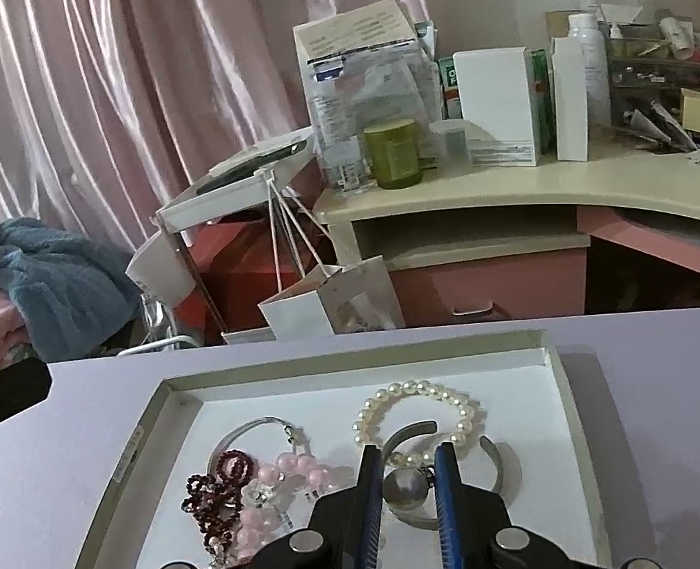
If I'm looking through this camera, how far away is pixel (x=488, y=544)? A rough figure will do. 7cm
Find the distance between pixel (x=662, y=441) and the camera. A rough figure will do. 18cm
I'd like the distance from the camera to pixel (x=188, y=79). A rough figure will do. 89cm
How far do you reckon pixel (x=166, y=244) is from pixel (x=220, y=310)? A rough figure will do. 16cm
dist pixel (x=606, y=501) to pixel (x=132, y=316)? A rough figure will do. 121cm
